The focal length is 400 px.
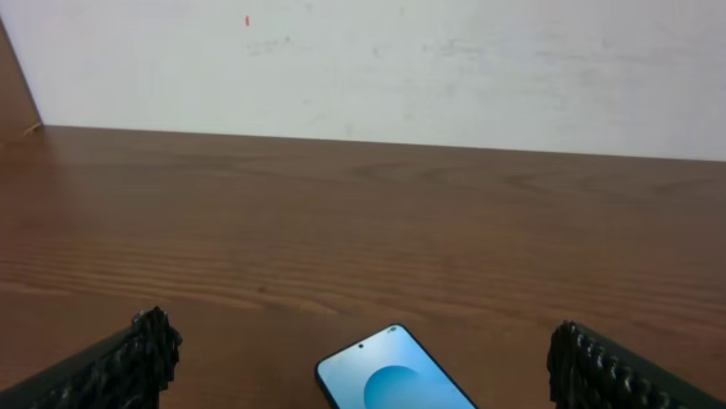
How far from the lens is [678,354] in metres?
0.300

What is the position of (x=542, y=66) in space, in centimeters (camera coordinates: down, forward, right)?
(-19.2, 55.3, 24.9)

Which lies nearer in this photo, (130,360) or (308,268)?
(130,360)

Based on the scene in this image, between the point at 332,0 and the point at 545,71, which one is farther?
the point at 545,71

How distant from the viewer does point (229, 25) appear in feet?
1.784

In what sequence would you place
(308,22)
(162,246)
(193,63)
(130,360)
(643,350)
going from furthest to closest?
(193,63)
(308,22)
(162,246)
(643,350)
(130,360)

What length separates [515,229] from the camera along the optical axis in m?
0.433

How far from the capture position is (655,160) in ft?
1.987

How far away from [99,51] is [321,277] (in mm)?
494

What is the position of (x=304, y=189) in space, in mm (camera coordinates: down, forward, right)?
(-18, 489, -71)

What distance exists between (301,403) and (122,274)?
0.206 m

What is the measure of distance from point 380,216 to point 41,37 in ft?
1.817

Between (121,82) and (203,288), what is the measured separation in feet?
1.382

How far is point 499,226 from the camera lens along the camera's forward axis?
17.17 inches

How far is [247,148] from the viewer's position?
581 millimetres

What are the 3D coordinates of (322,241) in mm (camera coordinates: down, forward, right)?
(37, 403, -40)

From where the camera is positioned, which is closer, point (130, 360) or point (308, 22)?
point (130, 360)

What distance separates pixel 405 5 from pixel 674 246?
42.1 centimetres

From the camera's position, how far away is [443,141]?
61.7 cm

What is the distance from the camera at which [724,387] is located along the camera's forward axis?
0.278 m

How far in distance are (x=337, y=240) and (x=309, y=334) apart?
0.394 ft

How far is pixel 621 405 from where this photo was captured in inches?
2.86

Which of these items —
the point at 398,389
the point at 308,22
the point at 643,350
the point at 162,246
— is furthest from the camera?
the point at 308,22
